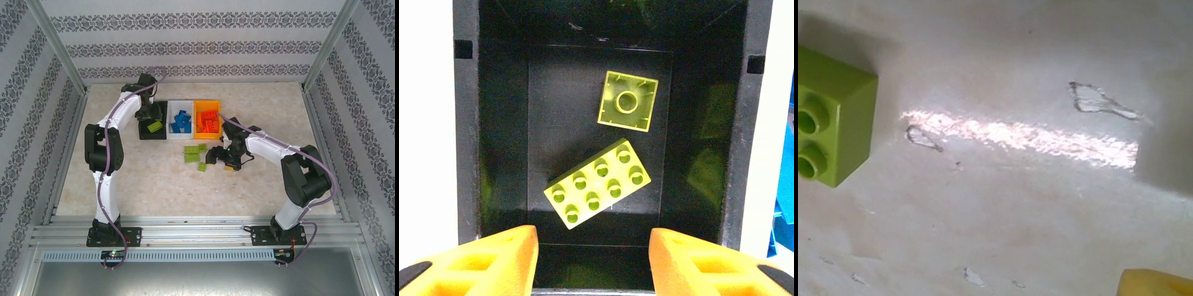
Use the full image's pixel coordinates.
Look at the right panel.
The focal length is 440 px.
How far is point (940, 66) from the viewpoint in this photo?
0.119 m

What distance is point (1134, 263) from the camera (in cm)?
13.0

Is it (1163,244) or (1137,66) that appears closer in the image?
(1137,66)

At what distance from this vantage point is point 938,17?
112 mm

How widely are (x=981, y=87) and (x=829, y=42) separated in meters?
0.049

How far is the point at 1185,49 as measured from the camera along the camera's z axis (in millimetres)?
98

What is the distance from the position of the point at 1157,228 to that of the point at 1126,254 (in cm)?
1.3

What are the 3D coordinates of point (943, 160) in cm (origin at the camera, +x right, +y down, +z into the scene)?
(-1.6, 0.4, 13.4)

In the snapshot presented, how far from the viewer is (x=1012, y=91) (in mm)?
116

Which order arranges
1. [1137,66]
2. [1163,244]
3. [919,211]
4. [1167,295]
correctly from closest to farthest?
[1167,295] → [1137,66] → [1163,244] → [919,211]

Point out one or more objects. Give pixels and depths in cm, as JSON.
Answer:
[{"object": "square lime brick", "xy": [811, 114], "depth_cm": 11.1}, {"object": "bare table", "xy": [1043, 20], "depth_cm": 10.4}]

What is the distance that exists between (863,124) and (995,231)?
0.174ft

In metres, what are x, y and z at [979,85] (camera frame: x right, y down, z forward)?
(-0.004, -0.017, 0.118)

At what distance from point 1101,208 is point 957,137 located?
1.73 inches

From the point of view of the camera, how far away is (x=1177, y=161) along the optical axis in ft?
0.365

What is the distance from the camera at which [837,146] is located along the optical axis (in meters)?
0.120

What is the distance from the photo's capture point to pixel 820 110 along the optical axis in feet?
0.372

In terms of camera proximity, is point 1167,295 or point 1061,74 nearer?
point 1167,295
